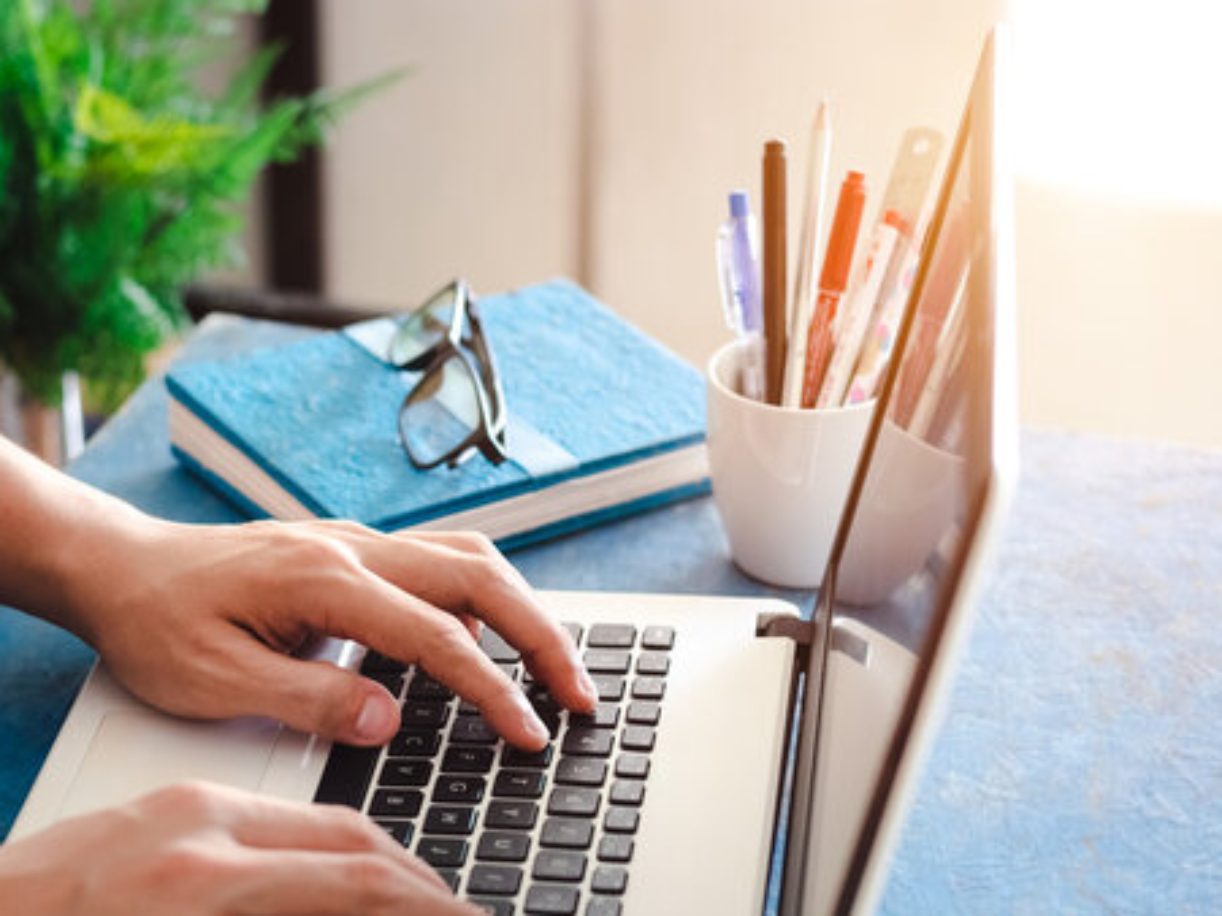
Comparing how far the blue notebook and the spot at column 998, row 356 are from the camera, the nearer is the spot at column 998, row 356.
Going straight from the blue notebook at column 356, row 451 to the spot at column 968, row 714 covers 246 millimetres.
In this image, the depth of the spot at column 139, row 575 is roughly 773 millimetres.
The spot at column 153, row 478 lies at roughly 926 millimetres from the camera.
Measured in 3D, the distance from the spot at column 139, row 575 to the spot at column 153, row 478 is 158 millimetres.
